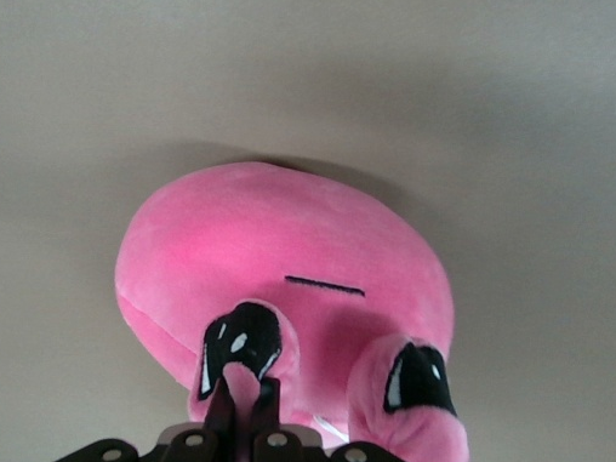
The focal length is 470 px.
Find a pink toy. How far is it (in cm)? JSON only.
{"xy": [261, 269], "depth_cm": 19.4}
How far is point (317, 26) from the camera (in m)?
0.268
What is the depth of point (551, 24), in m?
0.265
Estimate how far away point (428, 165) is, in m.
0.301
